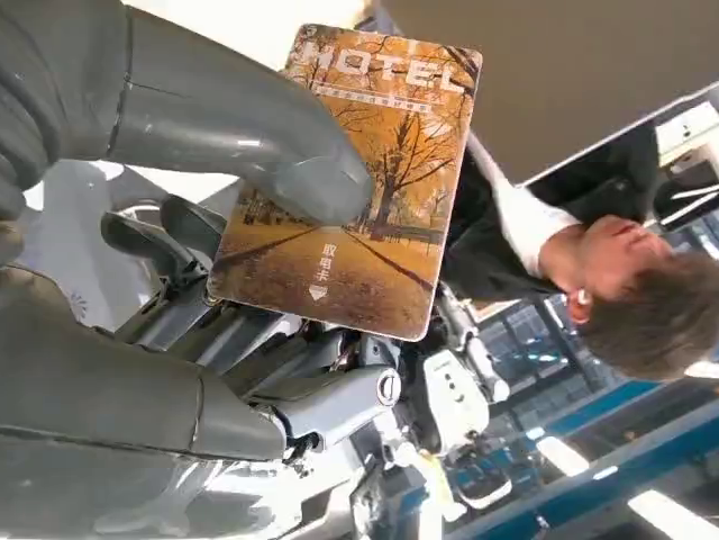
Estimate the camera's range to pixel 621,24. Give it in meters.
Estimated at 0.372 m.
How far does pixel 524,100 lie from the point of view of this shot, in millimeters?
About 365 mm from the camera.
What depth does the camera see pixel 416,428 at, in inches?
75.1 in from the camera.
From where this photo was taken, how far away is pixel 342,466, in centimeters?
Close to 524.3 cm.
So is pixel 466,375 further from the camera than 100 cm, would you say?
Yes.
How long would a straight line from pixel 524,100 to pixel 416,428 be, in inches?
About 67.6 in, straight-line.
